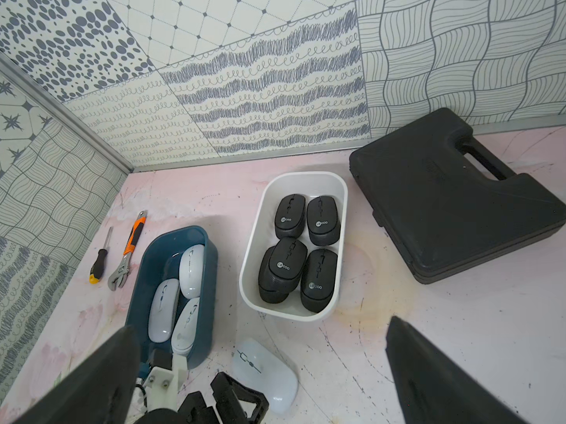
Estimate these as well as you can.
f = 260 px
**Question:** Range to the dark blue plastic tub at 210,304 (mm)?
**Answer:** 479 mm

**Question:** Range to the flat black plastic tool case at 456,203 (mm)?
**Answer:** 365 mm

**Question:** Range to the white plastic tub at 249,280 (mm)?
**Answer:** 451 mm

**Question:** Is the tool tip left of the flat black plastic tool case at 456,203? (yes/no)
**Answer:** Yes

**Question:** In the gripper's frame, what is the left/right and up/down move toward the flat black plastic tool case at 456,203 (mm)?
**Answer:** Right: 272 mm, then down: 92 mm

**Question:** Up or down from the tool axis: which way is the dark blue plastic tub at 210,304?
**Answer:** Down

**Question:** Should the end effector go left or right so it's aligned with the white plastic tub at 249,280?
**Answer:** Left

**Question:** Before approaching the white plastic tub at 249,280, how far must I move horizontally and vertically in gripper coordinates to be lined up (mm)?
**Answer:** Left: 20 mm, then down: 246 mm

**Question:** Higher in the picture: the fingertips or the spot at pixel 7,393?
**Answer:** The fingertips

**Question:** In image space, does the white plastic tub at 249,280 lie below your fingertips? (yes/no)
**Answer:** No

